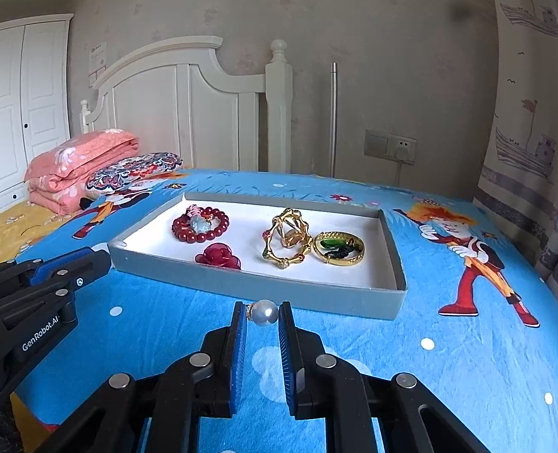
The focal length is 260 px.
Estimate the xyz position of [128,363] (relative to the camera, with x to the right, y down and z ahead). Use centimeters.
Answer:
(-10.9, 9.8, 14.6)

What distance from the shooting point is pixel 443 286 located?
0.236 m

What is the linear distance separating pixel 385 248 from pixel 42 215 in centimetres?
135.3

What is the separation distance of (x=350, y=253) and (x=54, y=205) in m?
1.247

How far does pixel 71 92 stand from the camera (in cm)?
142.2

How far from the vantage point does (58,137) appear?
150.5 cm

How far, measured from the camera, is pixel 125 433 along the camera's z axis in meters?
0.040

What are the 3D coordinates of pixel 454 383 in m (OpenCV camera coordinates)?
(0.132, 0.110, 0.132)

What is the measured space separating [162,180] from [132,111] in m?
0.944

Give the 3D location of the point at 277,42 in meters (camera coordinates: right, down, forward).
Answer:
(0.006, -0.632, 0.730)

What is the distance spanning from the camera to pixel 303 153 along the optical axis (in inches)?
36.20

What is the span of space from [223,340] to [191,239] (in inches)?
9.08

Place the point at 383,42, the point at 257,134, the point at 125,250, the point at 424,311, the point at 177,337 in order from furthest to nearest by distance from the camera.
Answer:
1. the point at 257,134
2. the point at 383,42
3. the point at 125,250
4. the point at 424,311
5. the point at 177,337

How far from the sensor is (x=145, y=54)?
0.929 meters

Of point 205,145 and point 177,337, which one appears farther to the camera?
point 205,145

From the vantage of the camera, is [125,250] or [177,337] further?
[125,250]

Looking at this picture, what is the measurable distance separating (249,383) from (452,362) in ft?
0.510

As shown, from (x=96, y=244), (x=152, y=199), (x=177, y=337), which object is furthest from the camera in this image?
(x=152, y=199)

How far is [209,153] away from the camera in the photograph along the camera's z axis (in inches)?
40.69

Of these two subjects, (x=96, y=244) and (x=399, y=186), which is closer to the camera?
(x=96, y=244)

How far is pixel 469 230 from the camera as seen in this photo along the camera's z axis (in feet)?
1.207

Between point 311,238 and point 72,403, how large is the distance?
28.2cm

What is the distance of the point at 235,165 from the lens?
1.007m
